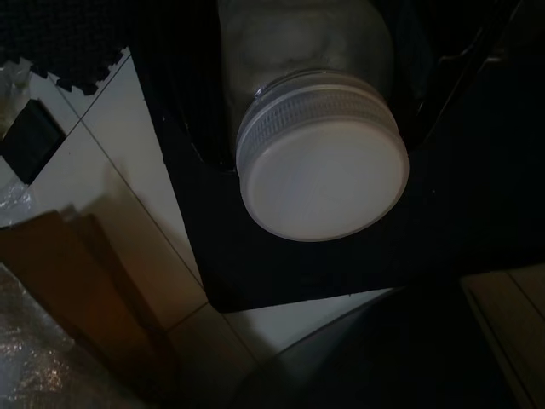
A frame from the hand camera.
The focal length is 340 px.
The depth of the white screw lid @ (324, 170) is 2.7 inches.
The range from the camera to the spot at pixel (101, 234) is 36.7 inches.
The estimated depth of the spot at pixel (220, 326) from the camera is 34.2 inches.
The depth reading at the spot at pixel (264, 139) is 2.5 inches.
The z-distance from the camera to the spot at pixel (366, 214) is 2.9 inches.
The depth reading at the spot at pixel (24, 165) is 38.3 inches.
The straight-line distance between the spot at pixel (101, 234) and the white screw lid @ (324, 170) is 39.1 inches.
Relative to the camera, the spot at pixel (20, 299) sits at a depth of 23.2 inches.
